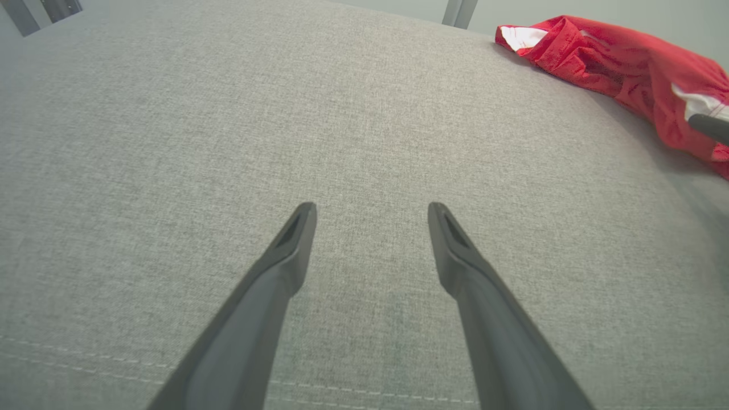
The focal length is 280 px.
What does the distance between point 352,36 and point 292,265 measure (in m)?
0.288

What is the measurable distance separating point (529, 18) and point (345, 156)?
0.773 meters

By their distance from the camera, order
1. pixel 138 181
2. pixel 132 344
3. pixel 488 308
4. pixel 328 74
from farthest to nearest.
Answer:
pixel 328 74 → pixel 138 181 → pixel 132 344 → pixel 488 308

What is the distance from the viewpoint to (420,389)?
12.8 centimetres

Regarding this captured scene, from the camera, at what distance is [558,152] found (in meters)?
0.216

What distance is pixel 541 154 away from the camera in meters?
0.213

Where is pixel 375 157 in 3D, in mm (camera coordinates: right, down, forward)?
(7, -24, 186)

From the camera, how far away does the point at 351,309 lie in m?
0.137

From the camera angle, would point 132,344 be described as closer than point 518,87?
Yes

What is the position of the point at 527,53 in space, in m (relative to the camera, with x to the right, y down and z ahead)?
(0.185, -0.160, 0.313)

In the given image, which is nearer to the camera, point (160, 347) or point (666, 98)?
point (160, 347)

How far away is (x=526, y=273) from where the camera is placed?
0.158m

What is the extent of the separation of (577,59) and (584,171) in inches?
6.42

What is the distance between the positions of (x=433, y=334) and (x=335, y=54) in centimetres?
24.4

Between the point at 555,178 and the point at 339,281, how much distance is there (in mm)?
171

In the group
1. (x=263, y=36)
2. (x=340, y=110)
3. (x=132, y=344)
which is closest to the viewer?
(x=132, y=344)

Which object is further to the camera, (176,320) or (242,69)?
(242,69)

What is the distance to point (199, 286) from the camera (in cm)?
13.1

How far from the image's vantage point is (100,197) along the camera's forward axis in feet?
0.468

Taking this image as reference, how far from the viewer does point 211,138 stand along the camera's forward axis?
0.577ft

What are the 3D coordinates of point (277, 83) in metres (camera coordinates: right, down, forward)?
(-0.070, -0.087, 0.218)

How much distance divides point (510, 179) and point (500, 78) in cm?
14.4

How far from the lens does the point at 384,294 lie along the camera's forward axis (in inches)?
5.58
